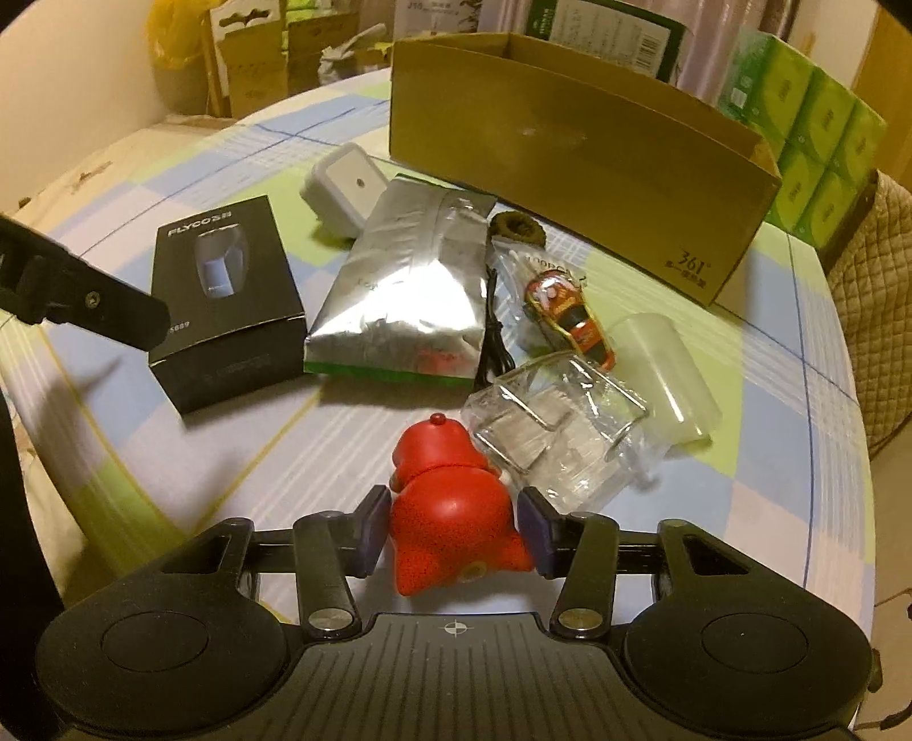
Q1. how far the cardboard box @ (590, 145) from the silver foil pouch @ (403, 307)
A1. 8.0 inches

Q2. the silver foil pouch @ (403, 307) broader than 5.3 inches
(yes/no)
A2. no

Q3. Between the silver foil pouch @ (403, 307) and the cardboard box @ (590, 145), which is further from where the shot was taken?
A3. the cardboard box

